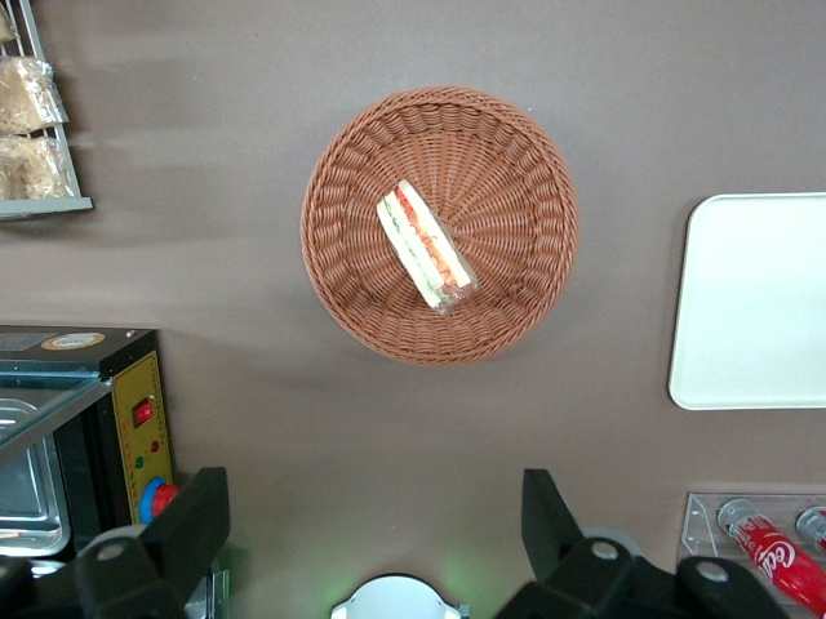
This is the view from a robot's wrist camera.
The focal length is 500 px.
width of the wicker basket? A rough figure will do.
Around 29 centimeters
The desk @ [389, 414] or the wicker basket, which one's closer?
The wicker basket
